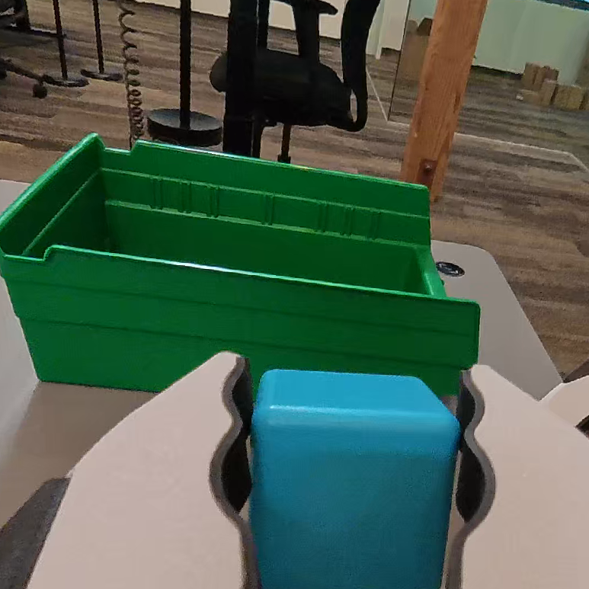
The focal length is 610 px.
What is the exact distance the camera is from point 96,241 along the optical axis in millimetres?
539

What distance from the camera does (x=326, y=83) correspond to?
2.254 meters

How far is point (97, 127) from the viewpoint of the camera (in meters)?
3.354

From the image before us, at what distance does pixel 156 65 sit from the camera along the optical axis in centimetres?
476.9

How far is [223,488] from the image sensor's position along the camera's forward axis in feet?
0.300

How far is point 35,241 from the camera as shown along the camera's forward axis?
1.379 feet

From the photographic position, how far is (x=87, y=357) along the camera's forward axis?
0.402 meters

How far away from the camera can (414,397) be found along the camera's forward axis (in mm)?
127
